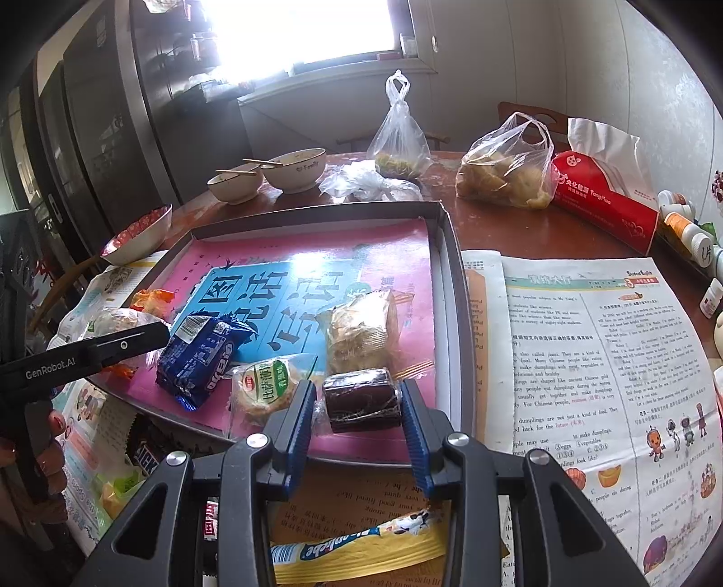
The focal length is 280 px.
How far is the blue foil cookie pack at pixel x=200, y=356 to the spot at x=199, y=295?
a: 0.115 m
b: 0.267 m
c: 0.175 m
a: 0.115 m
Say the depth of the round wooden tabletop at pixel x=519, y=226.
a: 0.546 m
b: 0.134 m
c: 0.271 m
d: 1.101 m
c: 0.271 m
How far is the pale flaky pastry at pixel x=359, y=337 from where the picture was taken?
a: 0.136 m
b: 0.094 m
a: 0.136 m
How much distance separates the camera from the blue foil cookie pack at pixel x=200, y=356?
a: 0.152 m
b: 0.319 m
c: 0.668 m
a: 0.152 m
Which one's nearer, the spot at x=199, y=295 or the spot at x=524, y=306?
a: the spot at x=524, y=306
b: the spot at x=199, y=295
a: the spot at x=524, y=306
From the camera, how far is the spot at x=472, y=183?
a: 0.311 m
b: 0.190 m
a: 0.311 m
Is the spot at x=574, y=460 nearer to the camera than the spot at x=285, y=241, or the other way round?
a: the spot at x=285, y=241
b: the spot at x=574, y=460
b: the spot at x=574, y=460
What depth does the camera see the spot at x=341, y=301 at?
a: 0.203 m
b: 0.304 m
a: 0.203 m
